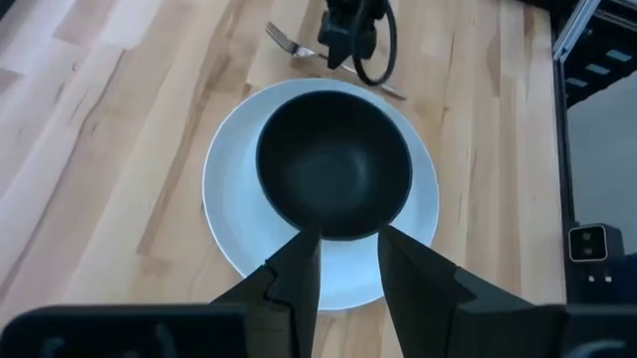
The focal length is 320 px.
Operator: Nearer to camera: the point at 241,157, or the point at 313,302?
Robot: the point at 313,302
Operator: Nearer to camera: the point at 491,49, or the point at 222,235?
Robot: the point at 222,235
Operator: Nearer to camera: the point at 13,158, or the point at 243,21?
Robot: the point at 13,158
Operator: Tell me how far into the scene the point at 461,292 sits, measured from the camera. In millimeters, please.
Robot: ~62 mm
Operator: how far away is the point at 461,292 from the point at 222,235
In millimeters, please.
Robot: ~278 mm
